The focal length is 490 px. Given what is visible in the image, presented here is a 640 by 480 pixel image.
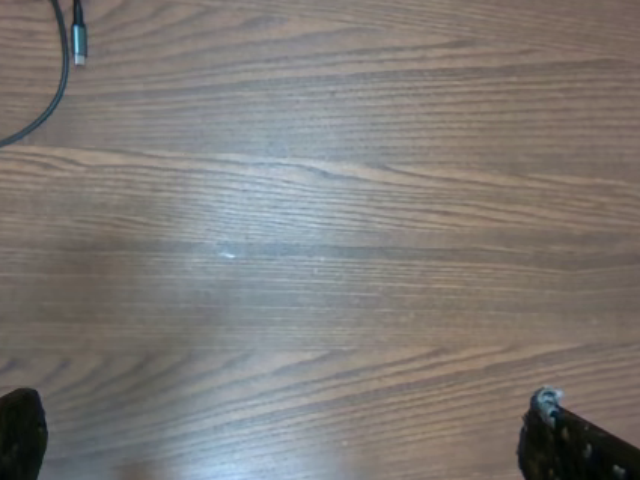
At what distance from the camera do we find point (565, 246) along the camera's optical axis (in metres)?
0.49

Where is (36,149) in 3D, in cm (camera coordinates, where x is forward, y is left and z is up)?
(35.9, 21.6, 6.9)

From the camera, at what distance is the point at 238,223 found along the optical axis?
15.82 inches

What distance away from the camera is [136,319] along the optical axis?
37.9cm

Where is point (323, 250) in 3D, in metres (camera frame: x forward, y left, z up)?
(0.422, -0.002, -0.009)

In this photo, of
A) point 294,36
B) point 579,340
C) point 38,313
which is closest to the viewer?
point 38,313

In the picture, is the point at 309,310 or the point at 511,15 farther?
the point at 511,15

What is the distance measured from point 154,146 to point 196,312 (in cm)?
13.7

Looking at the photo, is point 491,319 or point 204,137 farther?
point 491,319

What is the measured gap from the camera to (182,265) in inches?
15.33

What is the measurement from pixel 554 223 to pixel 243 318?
31.3cm

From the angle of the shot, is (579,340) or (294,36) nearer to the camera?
(294,36)

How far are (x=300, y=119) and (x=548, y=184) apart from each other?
0.25m

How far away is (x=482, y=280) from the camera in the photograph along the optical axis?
46.5 cm

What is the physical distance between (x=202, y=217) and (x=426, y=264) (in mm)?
203

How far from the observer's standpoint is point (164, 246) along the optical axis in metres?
0.39

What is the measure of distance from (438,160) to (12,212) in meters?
0.36

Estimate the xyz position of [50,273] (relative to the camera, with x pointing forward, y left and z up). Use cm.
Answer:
(36.1, 20.7, -2.5)

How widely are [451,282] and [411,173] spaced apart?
0.10 meters

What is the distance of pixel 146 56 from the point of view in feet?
1.25

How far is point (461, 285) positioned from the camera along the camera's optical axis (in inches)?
18.04

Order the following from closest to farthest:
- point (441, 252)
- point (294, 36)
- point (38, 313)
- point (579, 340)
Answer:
1. point (38, 313)
2. point (294, 36)
3. point (441, 252)
4. point (579, 340)

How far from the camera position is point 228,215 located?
399 mm
